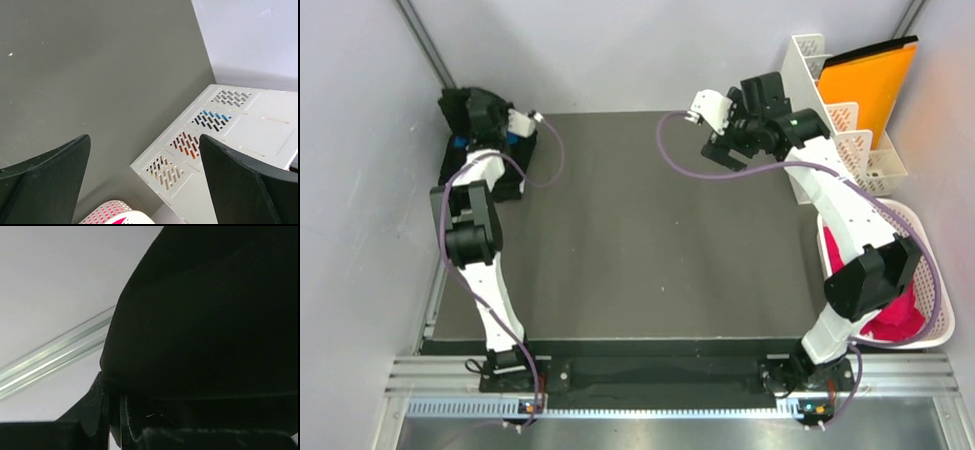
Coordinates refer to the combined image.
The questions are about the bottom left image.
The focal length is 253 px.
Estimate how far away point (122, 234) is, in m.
0.234
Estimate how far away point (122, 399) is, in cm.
10.2
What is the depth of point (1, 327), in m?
0.290
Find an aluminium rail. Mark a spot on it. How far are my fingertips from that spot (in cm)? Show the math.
Where the fingertips would meet: pixel (116, 378), depth ≈ 14.9 cm
Aluminium rail: pixel (20, 371), depth ≈ 34.5 cm
Forward = object depth − fingertip depth = 34.5 − 14.9 = 19.6 cm
Right of the fingertips ≈ -12.9 cm
Down from the fingertips ≈ 1.6 cm
Distance = √(forward² + right² + down²) = √(19.6² + (-12.9)² + 1.6²) = 23.5 cm
